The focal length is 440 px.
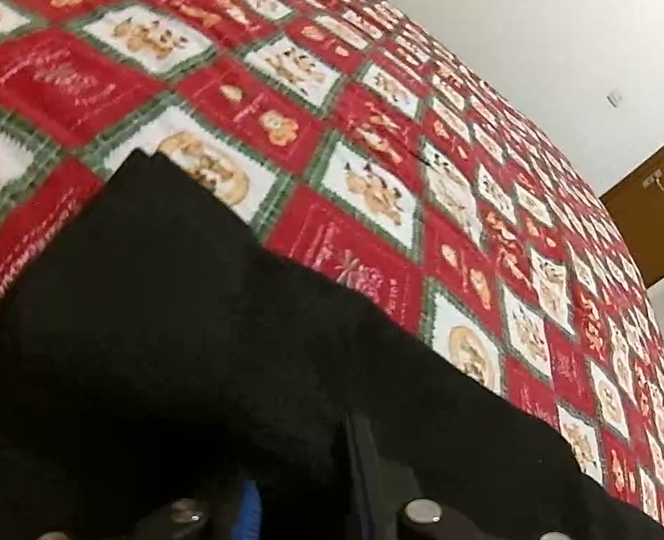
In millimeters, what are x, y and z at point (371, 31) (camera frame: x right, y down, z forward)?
(71, -408, 672)

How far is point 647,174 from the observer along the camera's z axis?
2.11 metres

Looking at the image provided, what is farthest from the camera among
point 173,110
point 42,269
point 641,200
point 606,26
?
point 641,200

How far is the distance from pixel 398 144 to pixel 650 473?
0.49 metres

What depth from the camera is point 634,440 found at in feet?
1.31

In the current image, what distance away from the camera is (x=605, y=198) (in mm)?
2288

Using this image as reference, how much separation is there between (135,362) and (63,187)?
9.4 centimetres

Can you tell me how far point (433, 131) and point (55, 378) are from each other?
1.600 ft

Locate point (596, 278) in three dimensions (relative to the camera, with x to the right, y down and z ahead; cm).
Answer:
(43.5, 0.4, 62.7)

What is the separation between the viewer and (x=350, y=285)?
0.23 metres

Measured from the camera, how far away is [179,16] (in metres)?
0.30

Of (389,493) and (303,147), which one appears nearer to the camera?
(389,493)

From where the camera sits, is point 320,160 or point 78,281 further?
point 320,160

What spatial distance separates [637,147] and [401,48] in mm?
2181

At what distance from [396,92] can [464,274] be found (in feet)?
0.93

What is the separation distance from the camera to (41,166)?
5.94 inches

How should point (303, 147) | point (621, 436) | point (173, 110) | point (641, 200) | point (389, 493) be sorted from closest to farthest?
point (389, 493) → point (173, 110) → point (303, 147) → point (621, 436) → point (641, 200)

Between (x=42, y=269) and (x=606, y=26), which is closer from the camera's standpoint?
(x=42, y=269)

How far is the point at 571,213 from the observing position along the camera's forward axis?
2.797 ft

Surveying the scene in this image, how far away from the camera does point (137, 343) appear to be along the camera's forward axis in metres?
0.11

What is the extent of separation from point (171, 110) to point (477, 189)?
37.7 centimetres

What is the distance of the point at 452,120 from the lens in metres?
0.59

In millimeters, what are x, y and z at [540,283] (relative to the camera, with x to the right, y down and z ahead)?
(239, 11, 464)
